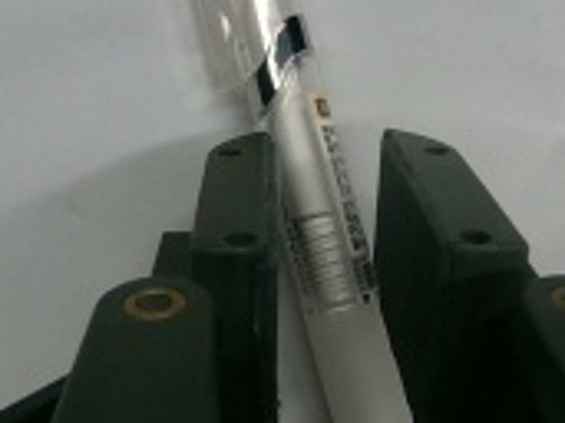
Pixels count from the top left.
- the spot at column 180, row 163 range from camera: 111 millimeters.
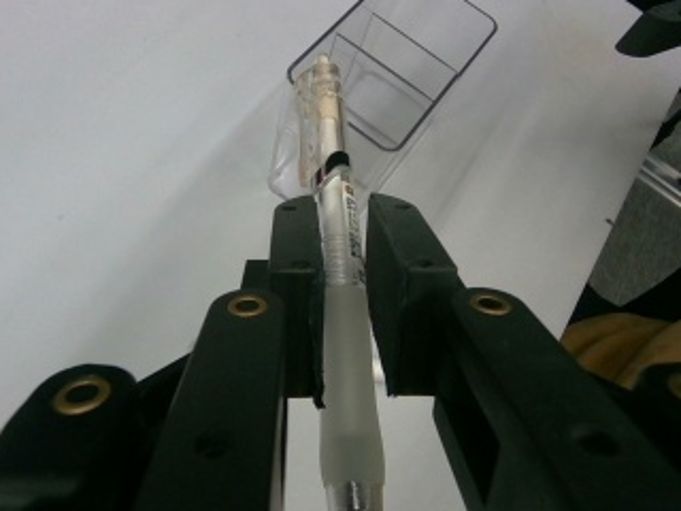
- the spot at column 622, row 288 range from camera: 1118 millimeters.
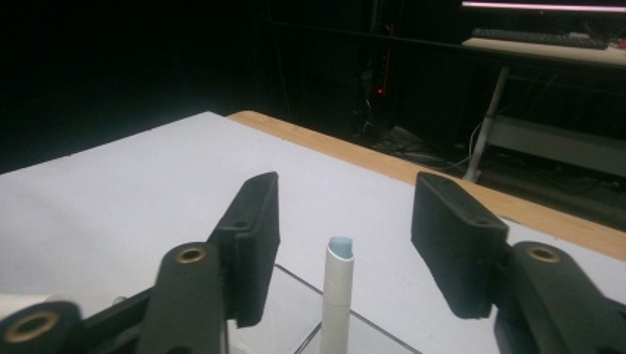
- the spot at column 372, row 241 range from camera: 337 millimeters.
